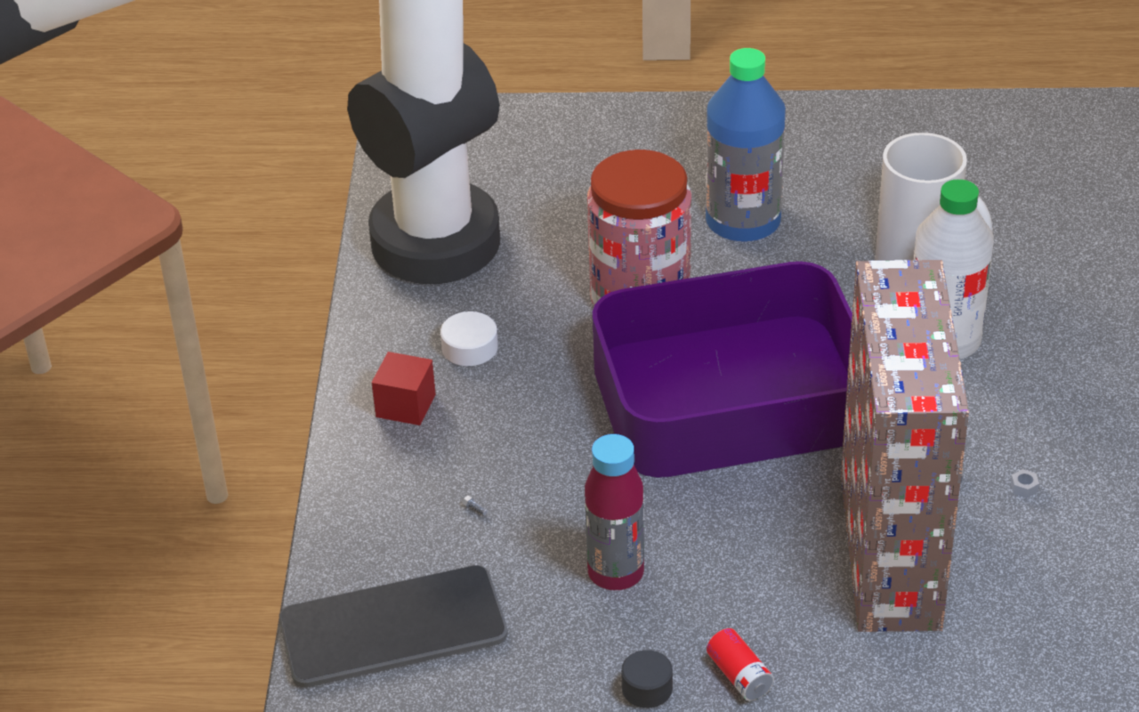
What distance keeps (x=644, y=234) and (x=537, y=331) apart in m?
0.141

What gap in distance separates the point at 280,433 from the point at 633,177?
127.5cm

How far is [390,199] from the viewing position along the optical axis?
78.69 inches

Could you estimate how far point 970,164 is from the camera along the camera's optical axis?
206.8cm

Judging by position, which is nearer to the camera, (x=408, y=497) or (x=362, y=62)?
(x=408, y=497)

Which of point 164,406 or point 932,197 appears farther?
point 164,406

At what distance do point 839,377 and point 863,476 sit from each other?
0.270m

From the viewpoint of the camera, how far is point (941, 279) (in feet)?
5.265

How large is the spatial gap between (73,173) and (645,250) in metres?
1.087

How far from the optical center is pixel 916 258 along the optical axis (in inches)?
72.03

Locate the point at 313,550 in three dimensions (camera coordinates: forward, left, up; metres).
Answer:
(1.731, 0.197, -0.150)

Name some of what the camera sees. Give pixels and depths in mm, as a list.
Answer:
- bin [725,367]: 1868 mm
- bottle [745,152]: 1929 mm

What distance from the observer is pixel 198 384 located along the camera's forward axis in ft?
9.148

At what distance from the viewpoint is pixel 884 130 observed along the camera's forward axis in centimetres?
211.1

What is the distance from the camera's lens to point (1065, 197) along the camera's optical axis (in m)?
2.028

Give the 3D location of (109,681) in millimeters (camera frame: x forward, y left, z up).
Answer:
(2709, 555, -393)

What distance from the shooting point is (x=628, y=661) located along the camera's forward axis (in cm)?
160.9

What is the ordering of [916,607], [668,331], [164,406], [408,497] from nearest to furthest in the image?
[916,607] < [408,497] < [668,331] < [164,406]
